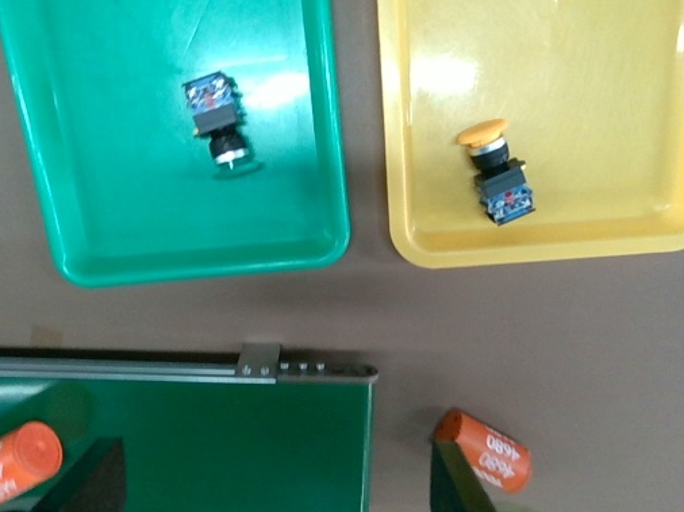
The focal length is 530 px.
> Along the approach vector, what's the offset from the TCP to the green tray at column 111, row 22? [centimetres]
approx. 27.8 cm
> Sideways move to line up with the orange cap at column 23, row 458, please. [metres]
left 0.220 m
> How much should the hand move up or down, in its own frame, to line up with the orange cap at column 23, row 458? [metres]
down 0.122 m
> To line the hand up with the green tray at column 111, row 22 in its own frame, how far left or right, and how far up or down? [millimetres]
left 150 mm, then up 222 mm
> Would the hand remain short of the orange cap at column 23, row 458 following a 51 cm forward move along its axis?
no
